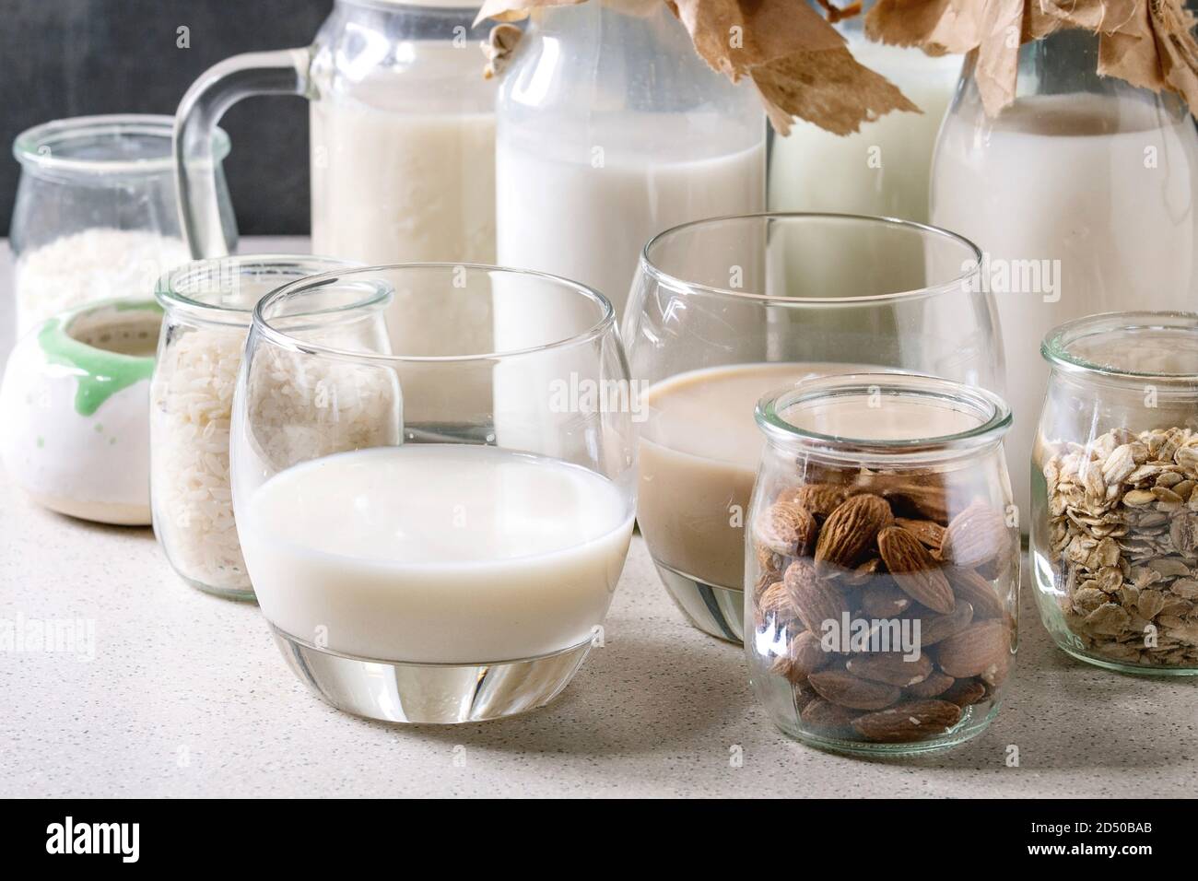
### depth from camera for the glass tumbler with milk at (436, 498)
542 mm

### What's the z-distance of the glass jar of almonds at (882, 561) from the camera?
525 mm

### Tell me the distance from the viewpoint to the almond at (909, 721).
540 mm

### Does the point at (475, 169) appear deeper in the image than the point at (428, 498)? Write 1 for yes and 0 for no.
1

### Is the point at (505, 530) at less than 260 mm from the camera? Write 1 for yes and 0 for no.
0

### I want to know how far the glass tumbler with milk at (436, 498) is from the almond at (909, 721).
115 mm

